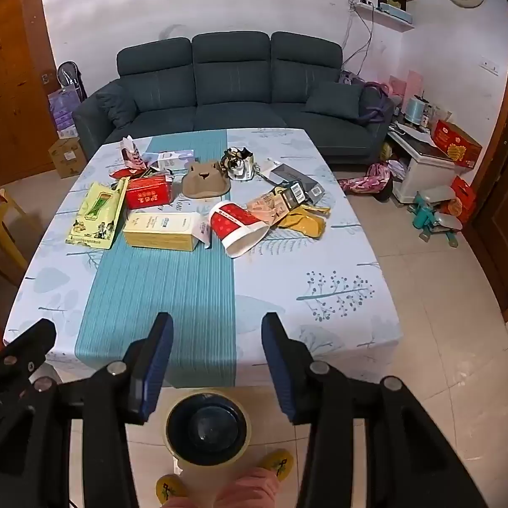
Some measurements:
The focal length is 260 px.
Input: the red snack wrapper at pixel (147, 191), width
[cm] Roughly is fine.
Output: 6 centimeters
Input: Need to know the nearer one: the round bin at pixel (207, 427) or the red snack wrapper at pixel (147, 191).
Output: The red snack wrapper
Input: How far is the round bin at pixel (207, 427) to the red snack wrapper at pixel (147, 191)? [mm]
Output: 808 millimeters
